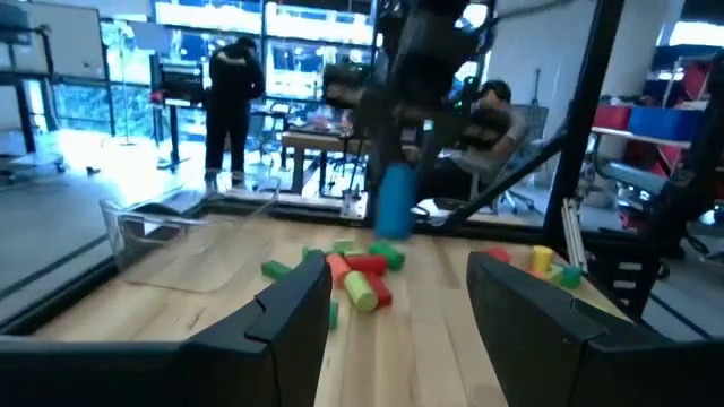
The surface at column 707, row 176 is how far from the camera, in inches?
The camera is 28 inches from the surface at column 707, row 176.
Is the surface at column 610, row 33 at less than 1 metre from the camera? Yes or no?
yes
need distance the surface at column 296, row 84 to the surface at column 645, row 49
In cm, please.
Best guess: 350 centimetres.
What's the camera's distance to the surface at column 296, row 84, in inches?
Estimated at 146 inches.
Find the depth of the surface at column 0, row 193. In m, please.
3.07 metres, roughly.
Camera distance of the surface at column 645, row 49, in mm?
Roughly 3608 millimetres.
